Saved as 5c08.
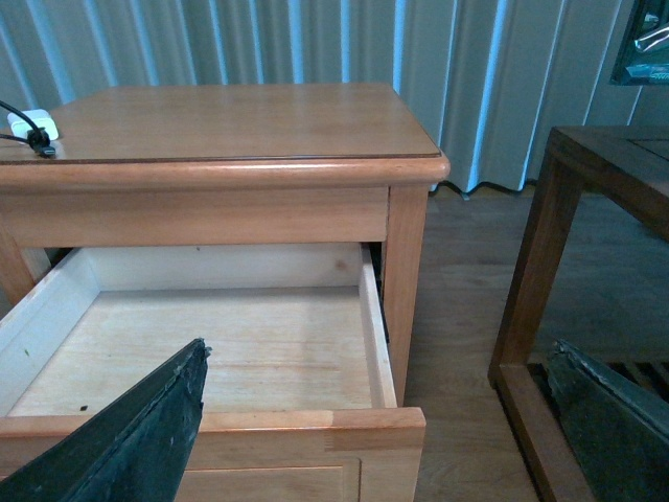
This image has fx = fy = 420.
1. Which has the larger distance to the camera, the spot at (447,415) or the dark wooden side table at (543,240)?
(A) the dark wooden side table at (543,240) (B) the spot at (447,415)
(B) the spot at (447,415)
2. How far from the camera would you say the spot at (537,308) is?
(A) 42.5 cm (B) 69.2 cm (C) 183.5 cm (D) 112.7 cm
(B) 69.2 cm
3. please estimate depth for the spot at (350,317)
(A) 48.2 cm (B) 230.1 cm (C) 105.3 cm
(A) 48.2 cm
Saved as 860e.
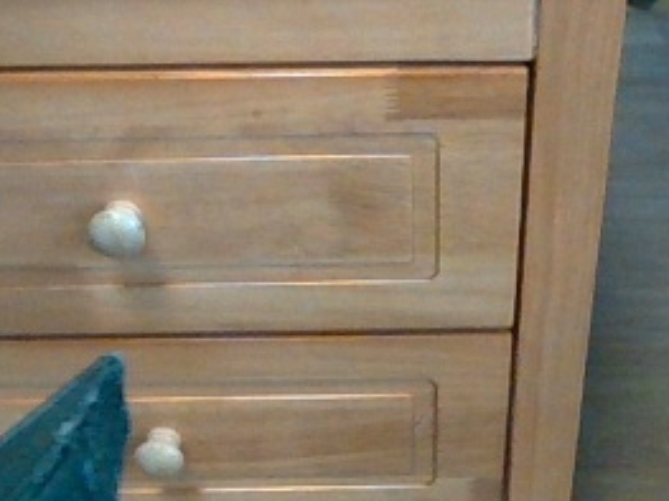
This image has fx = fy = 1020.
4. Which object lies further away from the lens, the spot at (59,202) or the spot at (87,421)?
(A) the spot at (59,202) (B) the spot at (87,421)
(A) the spot at (59,202)
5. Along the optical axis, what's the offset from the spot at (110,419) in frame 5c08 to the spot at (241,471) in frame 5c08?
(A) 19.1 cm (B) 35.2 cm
(A) 19.1 cm
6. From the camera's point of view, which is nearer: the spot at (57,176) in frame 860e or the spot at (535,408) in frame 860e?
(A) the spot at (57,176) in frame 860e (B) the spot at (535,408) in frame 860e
(A) the spot at (57,176) in frame 860e
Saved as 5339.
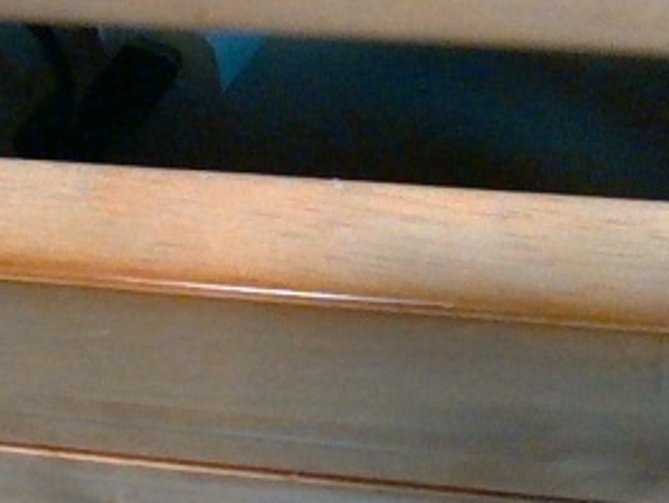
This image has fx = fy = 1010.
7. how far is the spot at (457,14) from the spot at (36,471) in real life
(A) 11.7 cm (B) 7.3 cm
(B) 7.3 cm
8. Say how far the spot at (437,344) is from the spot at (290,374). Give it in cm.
1.5 cm
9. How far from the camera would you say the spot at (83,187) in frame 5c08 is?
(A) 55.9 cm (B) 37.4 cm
(B) 37.4 cm
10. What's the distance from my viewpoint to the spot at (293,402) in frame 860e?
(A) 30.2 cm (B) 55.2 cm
(B) 55.2 cm
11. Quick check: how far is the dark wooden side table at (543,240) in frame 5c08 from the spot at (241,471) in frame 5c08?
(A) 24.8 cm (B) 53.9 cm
(B) 53.9 cm
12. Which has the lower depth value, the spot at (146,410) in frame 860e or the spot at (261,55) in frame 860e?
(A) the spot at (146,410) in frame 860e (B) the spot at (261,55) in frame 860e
(B) the spot at (261,55) in frame 860e
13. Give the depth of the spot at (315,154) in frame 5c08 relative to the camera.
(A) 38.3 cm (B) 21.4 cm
(A) 38.3 cm
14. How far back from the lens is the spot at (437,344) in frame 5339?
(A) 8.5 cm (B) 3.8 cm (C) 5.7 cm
(A) 8.5 cm
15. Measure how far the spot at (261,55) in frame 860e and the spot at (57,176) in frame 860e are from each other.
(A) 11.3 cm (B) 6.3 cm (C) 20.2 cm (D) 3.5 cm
(A) 11.3 cm
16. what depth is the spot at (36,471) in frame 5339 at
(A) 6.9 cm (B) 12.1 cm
(B) 12.1 cm
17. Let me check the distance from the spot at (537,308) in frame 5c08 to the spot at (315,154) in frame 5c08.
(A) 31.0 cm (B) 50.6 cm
(B) 50.6 cm
